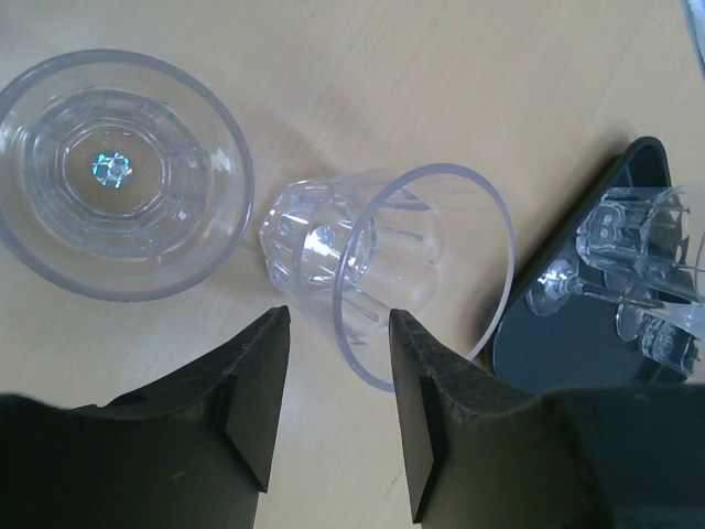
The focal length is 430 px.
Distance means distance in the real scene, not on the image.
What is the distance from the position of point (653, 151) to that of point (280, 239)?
0.316 m

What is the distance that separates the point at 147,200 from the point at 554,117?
0.885 feet

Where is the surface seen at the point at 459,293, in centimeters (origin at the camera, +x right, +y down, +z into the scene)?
(7.1, 1.5, 29.2)

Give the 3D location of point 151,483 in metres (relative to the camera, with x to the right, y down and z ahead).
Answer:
(-0.027, 0.028, 0.056)

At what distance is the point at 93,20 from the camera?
0.501 feet

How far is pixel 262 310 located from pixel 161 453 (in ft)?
0.540

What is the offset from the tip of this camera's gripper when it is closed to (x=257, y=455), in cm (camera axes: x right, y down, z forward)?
(-1.7, 2.7, -5.0)

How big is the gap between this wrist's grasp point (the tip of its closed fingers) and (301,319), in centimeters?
8.4

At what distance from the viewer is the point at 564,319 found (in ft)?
1.218

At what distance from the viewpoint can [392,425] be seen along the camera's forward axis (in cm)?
28.8

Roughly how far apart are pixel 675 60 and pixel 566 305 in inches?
9.20

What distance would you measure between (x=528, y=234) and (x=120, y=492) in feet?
1.024

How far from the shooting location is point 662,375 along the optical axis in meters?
0.512

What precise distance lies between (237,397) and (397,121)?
18.7 centimetres

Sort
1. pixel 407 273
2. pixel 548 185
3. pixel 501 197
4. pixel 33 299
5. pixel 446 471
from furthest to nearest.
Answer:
pixel 548 185 > pixel 501 197 > pixel 407 273 > pixel 33 299 > pixel 446 471

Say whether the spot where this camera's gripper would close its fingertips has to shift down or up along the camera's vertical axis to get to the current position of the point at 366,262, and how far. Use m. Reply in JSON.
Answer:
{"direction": "up", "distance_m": 0.020}

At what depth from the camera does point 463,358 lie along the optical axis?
0.099m

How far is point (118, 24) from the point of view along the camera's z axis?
157 millimetres

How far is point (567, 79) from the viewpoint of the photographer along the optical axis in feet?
0.982

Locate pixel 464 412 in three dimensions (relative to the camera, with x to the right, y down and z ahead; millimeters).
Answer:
(16, 20, 61)

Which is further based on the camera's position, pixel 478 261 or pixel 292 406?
pixel 478 261

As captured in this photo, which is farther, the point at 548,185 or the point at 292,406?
the point at 548,185

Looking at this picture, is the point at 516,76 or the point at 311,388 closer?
the point at 311,388

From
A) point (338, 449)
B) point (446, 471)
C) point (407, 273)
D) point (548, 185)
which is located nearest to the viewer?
point (446, 471)

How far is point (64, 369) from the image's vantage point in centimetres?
17.5

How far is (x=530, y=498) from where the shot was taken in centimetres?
3.9

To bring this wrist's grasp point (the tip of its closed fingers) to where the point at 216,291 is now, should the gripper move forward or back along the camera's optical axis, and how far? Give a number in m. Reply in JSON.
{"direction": "forward", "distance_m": 0.052}
